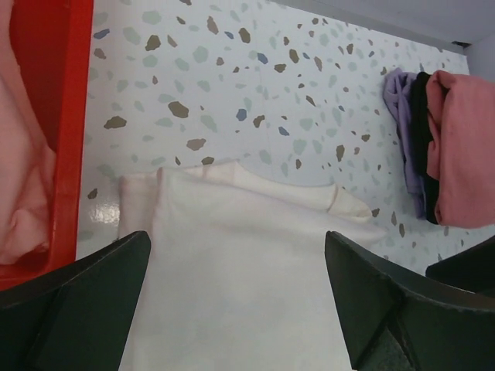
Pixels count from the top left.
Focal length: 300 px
Q1. What forward distance along the gripper's axis separates the fingertips from the red tray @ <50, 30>?
A: 16.5 cm
B: 10.0 cm
A1. A: 16.5 cm

Q2. how far forward must the claw go to be level with the white cloth @ <334, 200>
A: 25.4 cm
B: 6.7 cm
C: 16.3 cm
D: 10.5 cm
A2. C: 16.3 cm

Q3. Sideways adjustment for the white cloth @ <334, 200>?
A: left: 11.4 cm
B: right: 11.4 cm
A3. B: right: 11.4 cm

Q4. Is the gripper to the left of the red tray in the image?
A: No
B: Yes
A4. A: No

